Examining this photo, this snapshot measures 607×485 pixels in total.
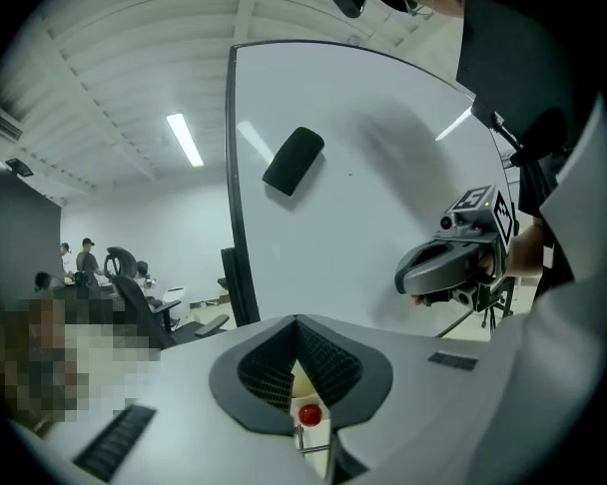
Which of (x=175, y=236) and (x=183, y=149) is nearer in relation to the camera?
(x=183, y=149)

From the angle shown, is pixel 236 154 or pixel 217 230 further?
pixel 217 230

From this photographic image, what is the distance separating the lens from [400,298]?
270mm

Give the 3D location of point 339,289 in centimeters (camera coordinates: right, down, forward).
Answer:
(6.3, 8.2, 25.2)

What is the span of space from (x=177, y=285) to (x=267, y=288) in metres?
3.230

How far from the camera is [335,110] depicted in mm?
242

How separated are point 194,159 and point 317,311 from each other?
8.672ft

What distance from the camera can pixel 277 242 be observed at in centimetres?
23.6

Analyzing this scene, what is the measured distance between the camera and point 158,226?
7.088 feet

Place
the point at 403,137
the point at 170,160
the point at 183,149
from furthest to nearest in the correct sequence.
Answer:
1. the point at 170,160
2. the point at 183,149
3. the point at 403,137

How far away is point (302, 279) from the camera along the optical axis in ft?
0.799

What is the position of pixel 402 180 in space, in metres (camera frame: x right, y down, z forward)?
(0.204, -0.126, 0.264)

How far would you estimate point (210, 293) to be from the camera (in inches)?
101.14

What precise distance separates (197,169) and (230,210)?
10.989ft

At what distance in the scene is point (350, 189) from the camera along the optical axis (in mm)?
250

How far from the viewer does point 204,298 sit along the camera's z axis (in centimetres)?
251.7

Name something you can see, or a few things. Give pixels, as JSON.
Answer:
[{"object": "red cap", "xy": [309, 416]}, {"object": "holder", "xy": [312, 438]}]

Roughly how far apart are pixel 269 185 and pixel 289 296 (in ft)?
0.616
